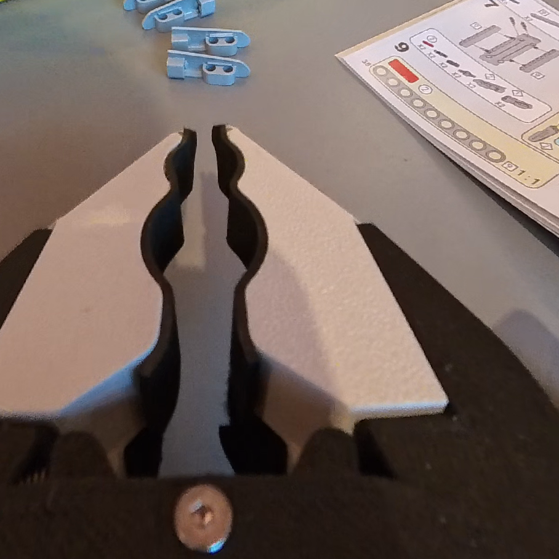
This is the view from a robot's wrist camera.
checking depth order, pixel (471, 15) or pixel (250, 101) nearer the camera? pixel (250, 101)
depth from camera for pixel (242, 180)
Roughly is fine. approx. 105 mm
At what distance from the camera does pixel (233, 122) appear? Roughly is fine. approx. 210 mm
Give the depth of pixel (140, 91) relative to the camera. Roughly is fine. approx. 209 mm
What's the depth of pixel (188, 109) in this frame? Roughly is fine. approx. 208 mm
